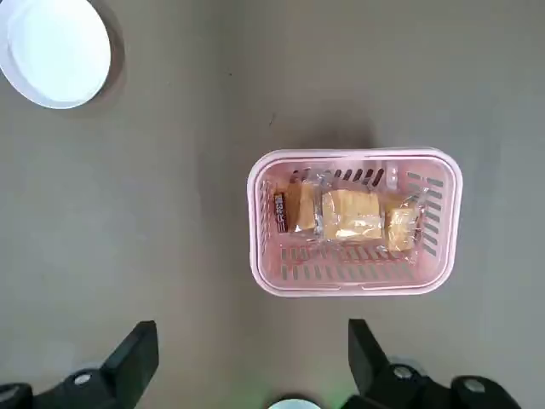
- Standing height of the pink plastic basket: 6.6 inches.
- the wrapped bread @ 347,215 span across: 3.3 inches.
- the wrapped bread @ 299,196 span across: 1.7 inches.
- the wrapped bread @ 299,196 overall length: 2.9 inches.
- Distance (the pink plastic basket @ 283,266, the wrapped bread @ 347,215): 5.1 inches.
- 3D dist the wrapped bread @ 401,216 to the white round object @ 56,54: 23.6 inches.
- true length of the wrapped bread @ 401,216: 3.0 inches.
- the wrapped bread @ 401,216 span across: 1.7 inches.
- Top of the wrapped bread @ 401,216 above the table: 4.0 inches.
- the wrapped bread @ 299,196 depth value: 19.7 inches.
